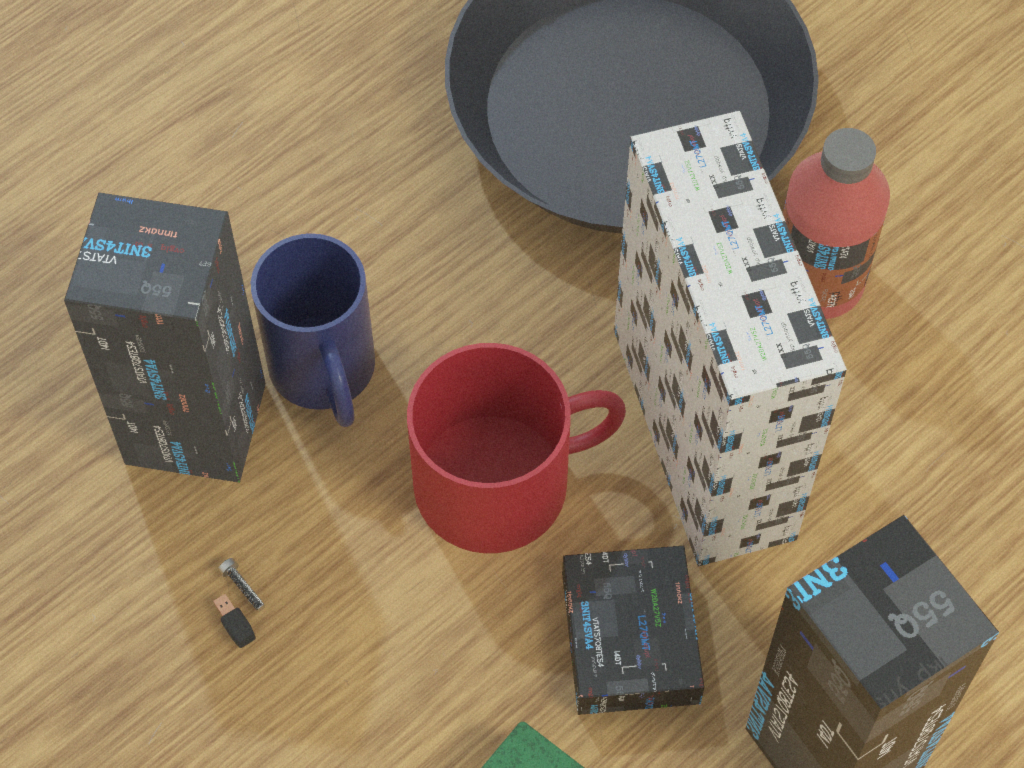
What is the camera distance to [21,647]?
1.201 metres

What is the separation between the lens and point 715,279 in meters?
1.072

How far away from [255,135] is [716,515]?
0.422 metres

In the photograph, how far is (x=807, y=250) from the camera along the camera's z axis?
124.3 cm

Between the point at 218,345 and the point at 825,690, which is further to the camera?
the point at 218,345

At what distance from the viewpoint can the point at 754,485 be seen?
1143 mm

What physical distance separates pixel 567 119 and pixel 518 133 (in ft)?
0.112

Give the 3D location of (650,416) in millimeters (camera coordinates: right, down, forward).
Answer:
(83, 19, 1252)

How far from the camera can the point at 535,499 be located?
1182 mm

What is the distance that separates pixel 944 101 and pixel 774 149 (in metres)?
0.131

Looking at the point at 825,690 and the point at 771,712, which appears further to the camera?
the point at 771,712

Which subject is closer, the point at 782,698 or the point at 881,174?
the point at 782,698

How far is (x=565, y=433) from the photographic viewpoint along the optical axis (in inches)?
45.90

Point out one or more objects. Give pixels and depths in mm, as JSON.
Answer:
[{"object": "bolt", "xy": [240, 582], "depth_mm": 1211}]

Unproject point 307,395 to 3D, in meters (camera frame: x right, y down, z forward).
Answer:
(-0.123, 0.007, 1.259)

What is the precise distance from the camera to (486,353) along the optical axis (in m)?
1.198

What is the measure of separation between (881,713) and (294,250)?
0.457 m

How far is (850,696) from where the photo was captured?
99.5 cm
